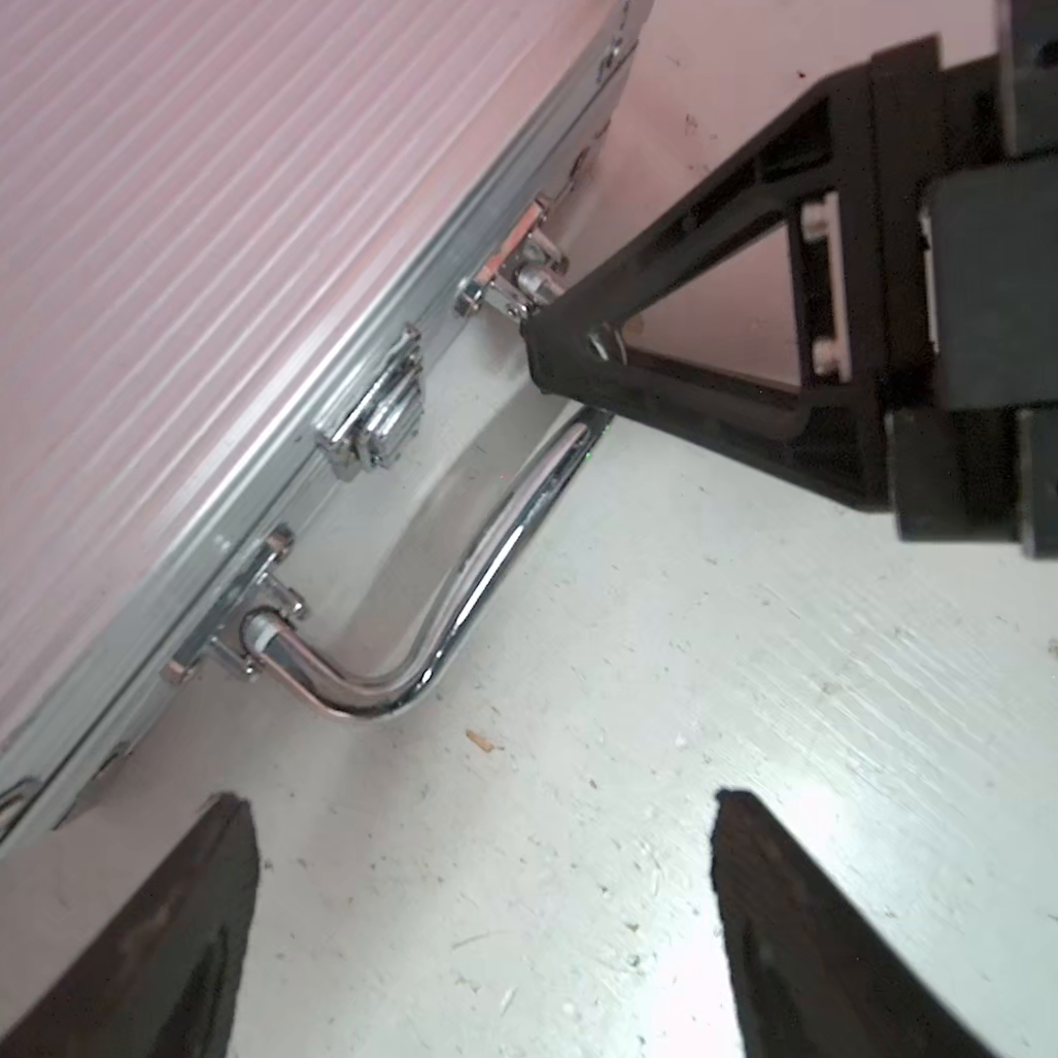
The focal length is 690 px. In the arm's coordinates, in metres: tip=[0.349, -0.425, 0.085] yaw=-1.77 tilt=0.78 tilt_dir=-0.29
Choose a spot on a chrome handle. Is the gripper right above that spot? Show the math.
Chrome handle: at (364, 697)
Going straight down, the gripper lands at: (445, 777)
Gap right in the image ≈ -0.019 m
Gap up in the image ≈ 0.017 m
Image right, in the arm's axes = (cos(yaw), sin(yaw)) = (cos(-1.77), sin(-1.77)) = (-0.198, -0.980)
Image up, in the arm's axes = (-sin(yaw), cos(yaw)) = (0.980, -0.198)
Move = gap right · image right + gap up · image up = -0.019 · (-0.198, -0.980) + 0.017 · (0.980, -0.198) = (0.020, 0.015) m
New position = tip + move = (0.349, -0.425) + (0.020, 0.015) = (0.369, -0.410) m
Length of the move = √(0.020² + 0.015²) = 0.025 m
Lined up (within 0.02 m)? 0.025 ≥ 0.02, so no
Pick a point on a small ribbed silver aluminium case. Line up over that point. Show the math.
Small ribbed silver aluminium case: at (0, 165)
Going straight down, the gripper lands at: (445, 777)
Gap right in the image ≈ -0.083 m
Gap up in the image ≈ 0.102 m
Image right, in the arm's axes = (cos(yaw), sin(yaw)) = (cos(-1.77), sin(-1.77)) = (-0.198, -0.980)
Image up, in the arm's axes = (-sin(yaw), cos(yaw)) = (0.980, -0.198)
Move = gap right · image right + gap up · image up = -0.083 · (-0.198, -0.980) + 0.102 · (0.980, -0.198) = (0.116, 0.061) m
New position = tip + move = (0.349, -0.425) + (0.116, 0.061) = (0.465, -0.364) m
Length of the move = √(0.116² + 0.061²) = 0.131 m
Already lined up (within 0.02 m)? 0.131 ≥ 0.02, so no
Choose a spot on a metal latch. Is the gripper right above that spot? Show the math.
Metal latch: at (371, 436)
Going straight down, the gripper lands at: (445, 777)
Gap right in the image ≈ -0.018 m
Gap up in the image ≈ 0.064 m
Image right, in the arm's axes = (cos(yaw), sin(yaw)) = (cos(-1.77), sin(-1.77)) = (-0.198, -0.980)
Image up, in the arm's axes = (-sin(yaw), cos(yaw)) = (0.980, -0.198)
Move = gap right · image right + gap up · image up = -0.018 · (-0.198, -0.980) + 0.064 · (0.980, -0.198) = (0.066, 0.005) m
New position = tip + move = (0.349, -0.425) + (0.066, 0.005) = (0.415, -0.420) m
Length of the move = √(0.066² + 0.005²) = 0.066 m
Lined up (within 0.02 m)? 0.066 ≥ 0.02, so no
